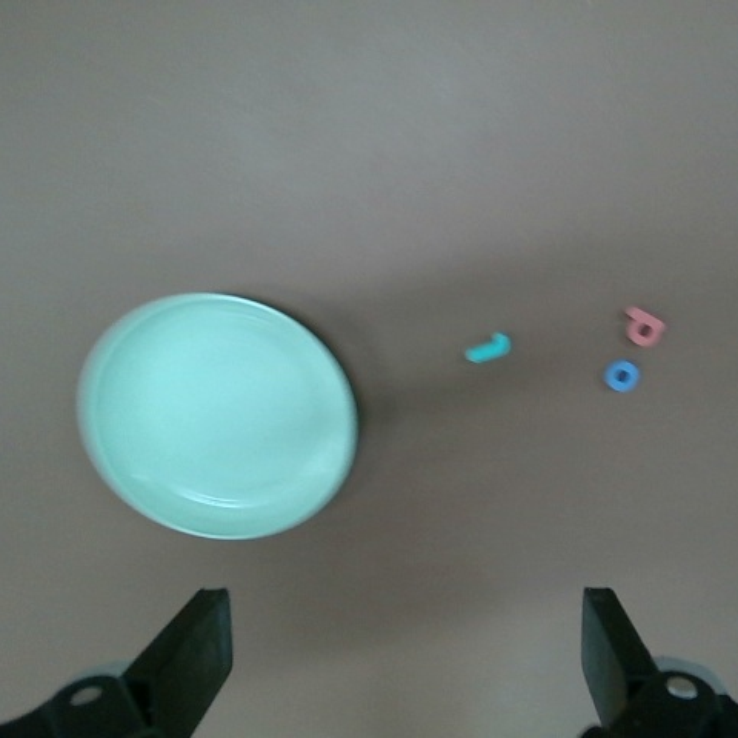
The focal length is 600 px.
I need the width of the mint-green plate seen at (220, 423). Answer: 20 cm
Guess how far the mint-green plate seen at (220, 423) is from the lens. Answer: 47 cm
